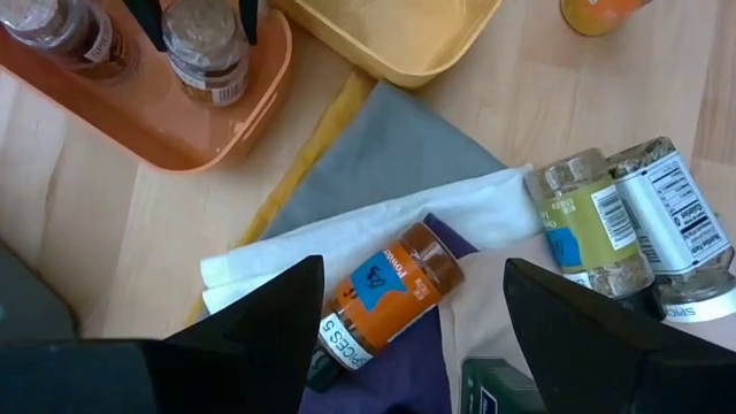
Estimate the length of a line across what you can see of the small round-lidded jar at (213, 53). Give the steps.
True size ≈ 3.8 cm
Edges: (168, 53), (246, 53)
Size in pixels = 246 - 168 = 78 px
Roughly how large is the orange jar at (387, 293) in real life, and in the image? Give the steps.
True size ≈ 8.3 cm
Edges: (323, 346), (444, 247)
Size in pixels = √((444 - 323)² + (346 - 247)²) = 156 px
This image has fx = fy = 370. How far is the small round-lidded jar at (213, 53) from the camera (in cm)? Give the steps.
Distance from the camera = focal length × true size / size in pixels = 370 × 3.8 / 78 = 18.0 cm
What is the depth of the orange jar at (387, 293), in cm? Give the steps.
Distance from the camera = focal length × true size / size in pixels = 370 × 8.3 / 156 = 19.7 cm
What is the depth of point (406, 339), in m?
0.23
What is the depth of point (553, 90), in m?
0.26
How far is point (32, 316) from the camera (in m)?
0.20
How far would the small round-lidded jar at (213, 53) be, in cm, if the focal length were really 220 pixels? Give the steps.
Distance from the camera = focal length × true size / size in pixels = 220 × 3.8 / 78 = 10.7 cm
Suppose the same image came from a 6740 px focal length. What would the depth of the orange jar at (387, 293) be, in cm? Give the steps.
Distance from the camera = focal length × true size / size in pixels = 6740 × 8.3 / 156 = 358.6 cm
